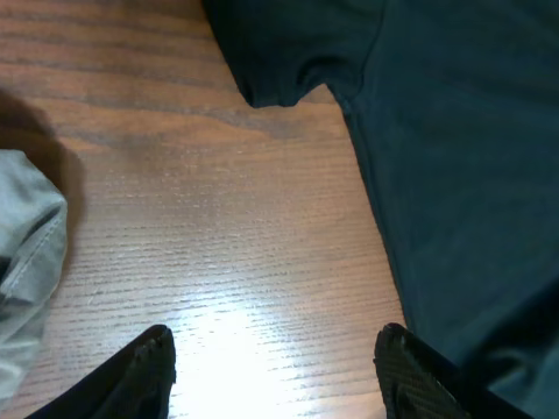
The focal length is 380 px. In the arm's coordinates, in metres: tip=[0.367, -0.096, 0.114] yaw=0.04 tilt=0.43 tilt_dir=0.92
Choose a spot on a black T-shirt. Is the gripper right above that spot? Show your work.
Black T-shirt: at (489, 87)
Going straight down, the gripper lands at: (212, 241)
Offset right in the image ≈ 0.179 m
Offset up in the image ≈ 0.095 m
Image right, in the arm's axes = (cos(yaw), sin(yaw)) = (cos(0.04), sin(0.04)) = (0.999, 0.040)
Image up, in the arm's axes = (-sin(yaw), cos(yaw)) = (-0.040, 0.999)
Move = offset right × image right + offset up × image up = 0.179 × (0.999, 0.040) + 0.095 × (-0.040, 0.999) = (0.175, 0.102) m
New position = tip + move = (0.367, -0.096) + (0.175, 0.102) = (0.542, 0.006) m
Distance to move = √(0.175² + 0.102²) = 0.203 m
Lined up (within 0.02 m)? 0.203 ≥ 0.02, so no
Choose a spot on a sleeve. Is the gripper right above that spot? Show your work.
Sleeve: at (295, 42)
Going straight down, the gripper lands at: (212, 241)
Offset right in the image ≈ 0.045 m
Offset up in the image ≈ 0.110 m
Image right, in the arm's axes = (cos(yaw), sin(yaw)) = (cos(0.04), sin(0.04)) = (0.999, 0.040)
Image up, in the arm's axes = (-sin(yaw), cos(yaw)) = (-0.040, 0.999)
Move = offset right × image right + offset up × image up = 0.045 × (0.999, 0.040) + 0.110 × (-0.040, 0.999) = (0.041, 0.112) m
New position = tip + move = (0.367, -0.096) + (0.041, 0.112) = (0.408, 0.016) m
Distance to move = √(0.041² + 0.112²) = 0.119 m
Lined up (within 0.02 m)? 0.119 ≥ 0.02, so no
